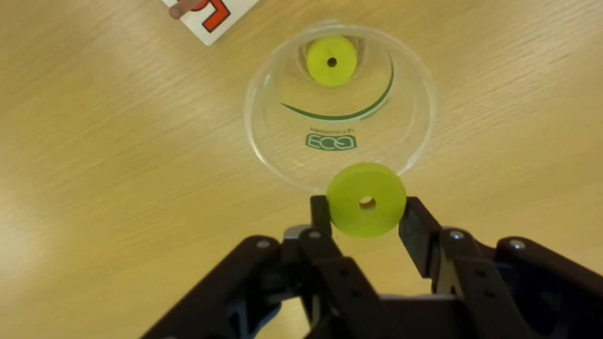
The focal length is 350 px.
Looking at the picture, what's the actual width of the yellow disc at column 331, row 58?

3.7 cm.

If I'm looking through this camera, how far away is the yellow disc at column 331, row 58?

26.0 cm.

